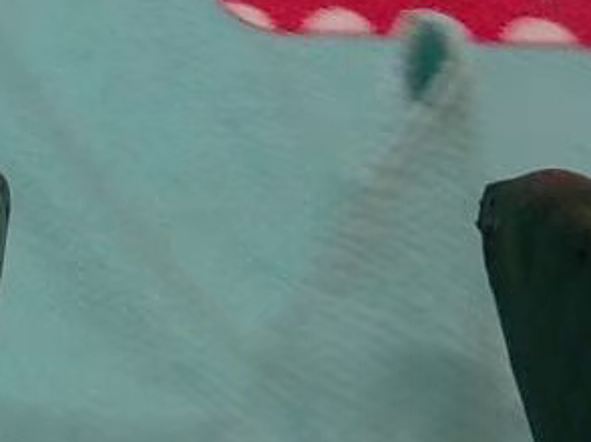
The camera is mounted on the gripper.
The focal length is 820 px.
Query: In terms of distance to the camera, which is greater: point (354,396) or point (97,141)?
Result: Point (97,141) lies farther out.
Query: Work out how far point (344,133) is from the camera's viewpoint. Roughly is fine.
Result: I'd say 8 inches.
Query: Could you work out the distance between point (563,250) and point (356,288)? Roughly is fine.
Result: It's about 4 inches.
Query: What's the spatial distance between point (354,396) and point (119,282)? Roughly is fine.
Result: 2 inches
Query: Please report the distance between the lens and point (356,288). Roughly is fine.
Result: About 7 inches.
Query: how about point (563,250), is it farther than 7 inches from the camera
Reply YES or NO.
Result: NO.
